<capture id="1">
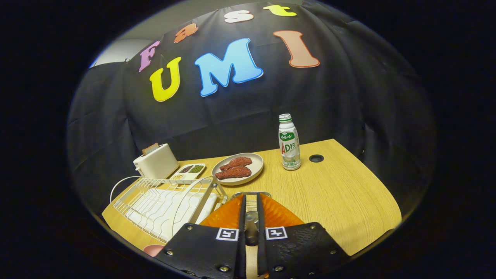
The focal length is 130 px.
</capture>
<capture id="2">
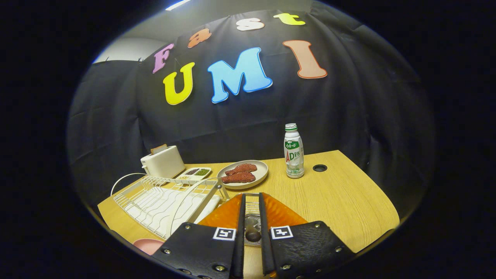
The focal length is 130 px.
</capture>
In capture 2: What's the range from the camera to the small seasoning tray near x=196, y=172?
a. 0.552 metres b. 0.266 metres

a.

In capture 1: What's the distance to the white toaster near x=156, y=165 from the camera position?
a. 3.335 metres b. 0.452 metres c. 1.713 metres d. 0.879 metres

b.

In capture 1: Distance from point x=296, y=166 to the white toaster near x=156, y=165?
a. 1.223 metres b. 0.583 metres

b.

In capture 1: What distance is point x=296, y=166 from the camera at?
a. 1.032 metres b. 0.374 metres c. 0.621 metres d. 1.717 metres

b.

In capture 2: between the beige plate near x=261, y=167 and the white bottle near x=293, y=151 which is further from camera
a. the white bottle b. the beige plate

b.

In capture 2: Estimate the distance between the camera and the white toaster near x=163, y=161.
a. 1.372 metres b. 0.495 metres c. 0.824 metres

b.

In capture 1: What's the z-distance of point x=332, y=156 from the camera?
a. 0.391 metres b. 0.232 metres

a.

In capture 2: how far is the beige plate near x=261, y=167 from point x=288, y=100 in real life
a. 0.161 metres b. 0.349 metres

b.

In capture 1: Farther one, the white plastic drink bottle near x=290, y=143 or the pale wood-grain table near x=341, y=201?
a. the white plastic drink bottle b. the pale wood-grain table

a.

